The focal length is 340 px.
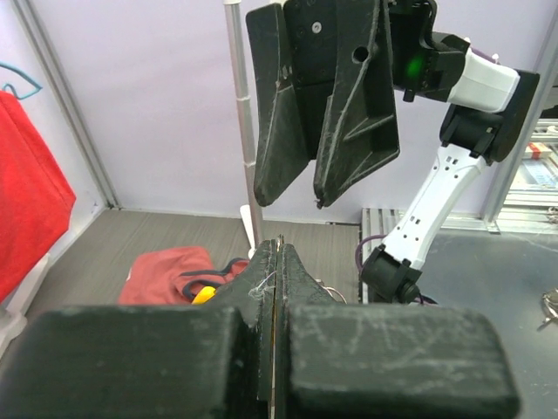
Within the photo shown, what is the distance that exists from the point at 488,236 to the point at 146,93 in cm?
84.5

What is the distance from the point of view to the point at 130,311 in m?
0.035

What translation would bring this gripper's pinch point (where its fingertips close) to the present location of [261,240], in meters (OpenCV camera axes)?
(-0.034, 0.044, 0.562)

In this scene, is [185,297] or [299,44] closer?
[299,44]

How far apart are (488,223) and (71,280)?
0.962m

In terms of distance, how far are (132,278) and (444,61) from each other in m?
0.665

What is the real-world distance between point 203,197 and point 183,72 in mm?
328

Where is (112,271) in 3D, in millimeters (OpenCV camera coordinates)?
(-374, 135, 763)

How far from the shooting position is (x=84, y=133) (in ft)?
2.857

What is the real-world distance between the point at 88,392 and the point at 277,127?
0.169 metres

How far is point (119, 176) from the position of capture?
0.948m

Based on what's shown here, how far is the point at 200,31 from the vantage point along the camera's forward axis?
26.81 inches

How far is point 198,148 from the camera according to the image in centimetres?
84.5

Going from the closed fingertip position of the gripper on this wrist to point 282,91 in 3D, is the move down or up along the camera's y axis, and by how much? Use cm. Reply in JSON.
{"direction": "up", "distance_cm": 8.5}

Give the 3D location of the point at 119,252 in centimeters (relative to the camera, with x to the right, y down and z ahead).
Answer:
(-38.2, 9.9, 80.9)

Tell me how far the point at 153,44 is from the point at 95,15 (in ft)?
0.425

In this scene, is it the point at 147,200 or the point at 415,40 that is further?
the point at 147,200

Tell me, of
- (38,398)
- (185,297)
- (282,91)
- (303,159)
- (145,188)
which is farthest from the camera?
(145,188)

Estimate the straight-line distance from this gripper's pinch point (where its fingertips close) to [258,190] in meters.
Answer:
0.037

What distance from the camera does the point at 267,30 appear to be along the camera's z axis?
0.198m

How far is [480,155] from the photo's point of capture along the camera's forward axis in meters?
0.481

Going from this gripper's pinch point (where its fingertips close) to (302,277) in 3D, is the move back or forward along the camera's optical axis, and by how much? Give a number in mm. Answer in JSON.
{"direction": "back", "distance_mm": 47}

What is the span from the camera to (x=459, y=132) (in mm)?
498

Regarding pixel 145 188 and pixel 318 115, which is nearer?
pixel 318 115

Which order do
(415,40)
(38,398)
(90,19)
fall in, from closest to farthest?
(38,398) → (415,40) → (90,19)

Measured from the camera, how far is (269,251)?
128mm

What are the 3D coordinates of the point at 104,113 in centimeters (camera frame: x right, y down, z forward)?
(-43.2, -24.1, 83.6)
